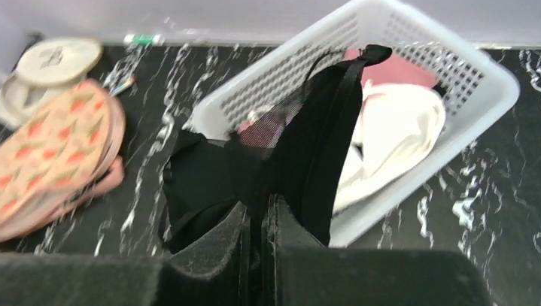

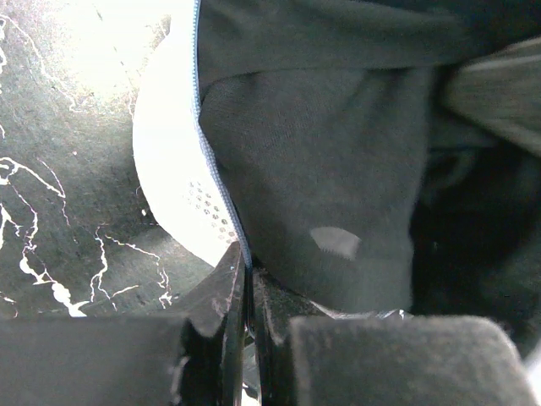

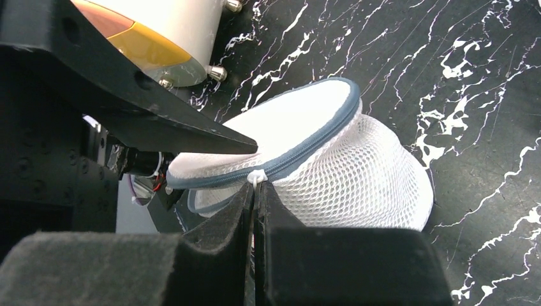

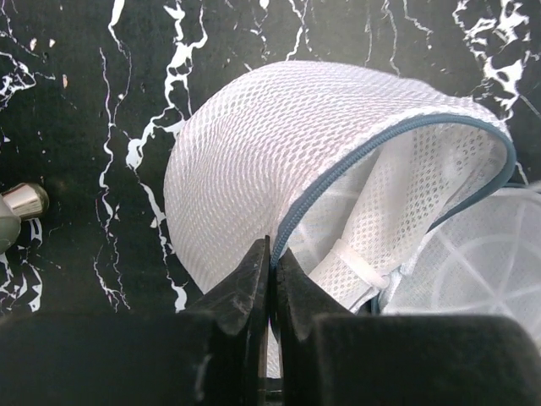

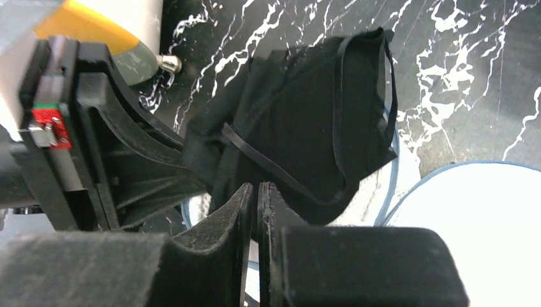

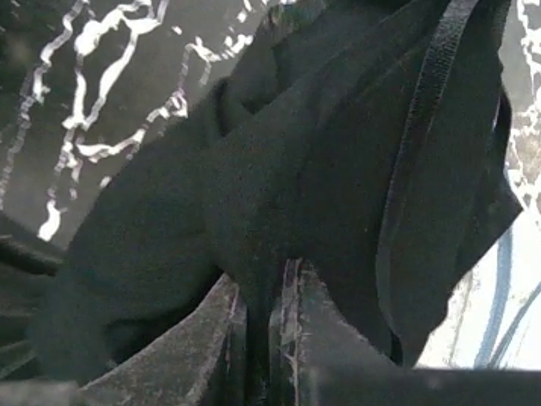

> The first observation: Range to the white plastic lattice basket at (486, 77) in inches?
15.9 in, roughly.
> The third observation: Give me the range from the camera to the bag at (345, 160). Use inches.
Depth: 6.3 in.
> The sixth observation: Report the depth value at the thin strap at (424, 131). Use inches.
The depth is 6.7 in.
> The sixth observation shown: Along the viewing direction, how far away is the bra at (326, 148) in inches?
I'd say 6.2 in.
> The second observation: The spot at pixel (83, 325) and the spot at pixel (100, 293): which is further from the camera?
My answer is the spot at pixel (100, 293).
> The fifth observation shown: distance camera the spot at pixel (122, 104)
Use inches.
6.0 in or so.
